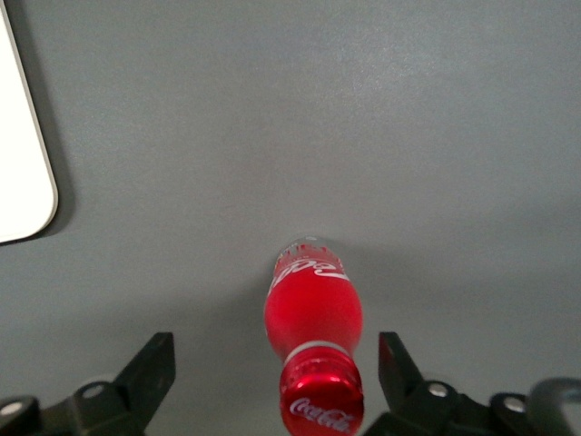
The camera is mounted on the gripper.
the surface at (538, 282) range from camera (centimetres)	29.5
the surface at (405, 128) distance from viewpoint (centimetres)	27.9
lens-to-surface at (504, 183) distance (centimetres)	28.6
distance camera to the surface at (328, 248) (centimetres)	26.7
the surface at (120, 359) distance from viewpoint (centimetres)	29.3
